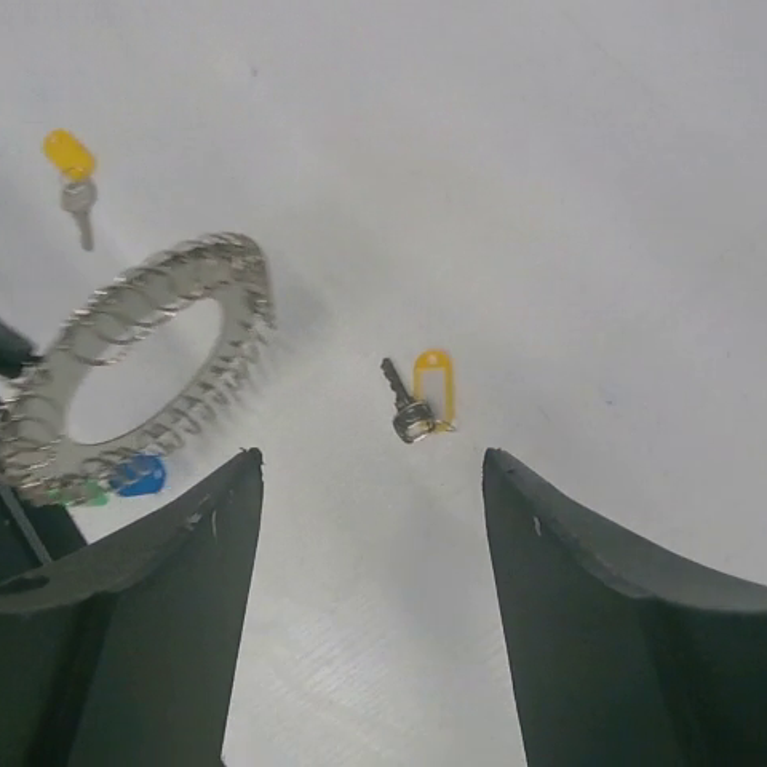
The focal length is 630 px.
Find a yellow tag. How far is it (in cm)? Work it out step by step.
Pixel: (433, 363)
Edges: (413, 390), (453, 390)
Size in pixels = 453 - 413 = 40 px
True size ≈ 2.4 cm
Distance from the camera = focal length · true size / size in pixels = 630 · 2.4 / 40 = 37.8 cm
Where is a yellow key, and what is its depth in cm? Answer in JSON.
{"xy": [61, 147], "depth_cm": 43.7}
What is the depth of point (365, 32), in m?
0.414
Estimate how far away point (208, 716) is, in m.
0.102
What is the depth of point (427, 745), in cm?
33.8
